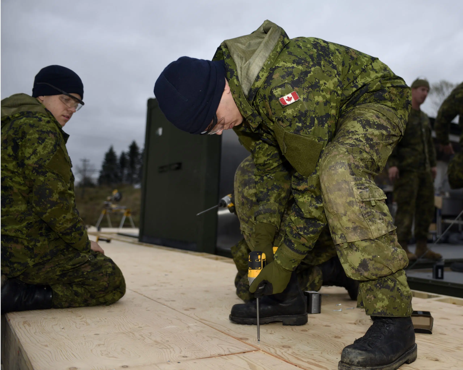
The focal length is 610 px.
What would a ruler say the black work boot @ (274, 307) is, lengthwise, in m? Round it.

approximately 0.3 meters

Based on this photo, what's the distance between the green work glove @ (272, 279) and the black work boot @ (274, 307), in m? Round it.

approximately 0.3 meters

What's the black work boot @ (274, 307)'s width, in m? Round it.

approximately 0.1 meters

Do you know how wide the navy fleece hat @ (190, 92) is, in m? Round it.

approximately 0.2 meters

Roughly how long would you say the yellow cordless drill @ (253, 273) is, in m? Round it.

approximately 0.3 meters

